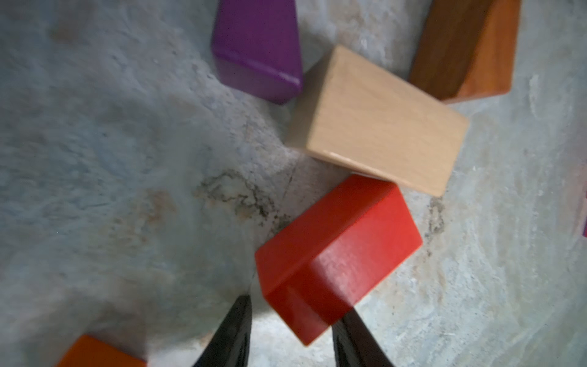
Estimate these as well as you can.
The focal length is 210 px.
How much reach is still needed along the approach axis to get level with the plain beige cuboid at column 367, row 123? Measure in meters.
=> 0.005 m
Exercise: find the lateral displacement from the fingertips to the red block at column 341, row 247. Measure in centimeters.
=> 1.8 cm to the right
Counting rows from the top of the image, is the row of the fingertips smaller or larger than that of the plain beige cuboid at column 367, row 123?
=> larger
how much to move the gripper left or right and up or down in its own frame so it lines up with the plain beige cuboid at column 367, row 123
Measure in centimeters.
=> 2.5 cm to the right, then 7.5 cm up
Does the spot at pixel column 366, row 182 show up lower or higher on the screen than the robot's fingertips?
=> higher
